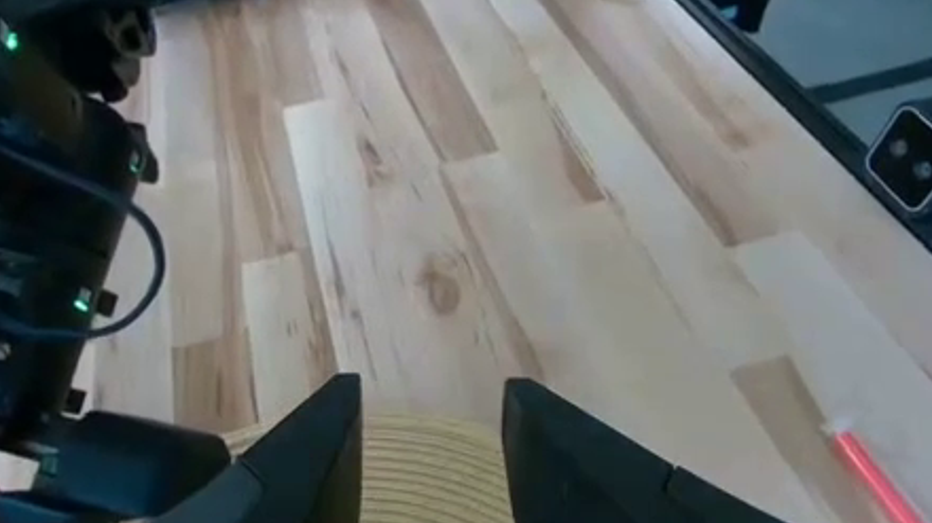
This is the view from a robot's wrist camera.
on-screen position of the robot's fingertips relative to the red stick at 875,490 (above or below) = above
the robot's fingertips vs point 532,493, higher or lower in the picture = higher
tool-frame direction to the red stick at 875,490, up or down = down
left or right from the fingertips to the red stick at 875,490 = right
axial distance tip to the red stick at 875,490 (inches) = 6.0
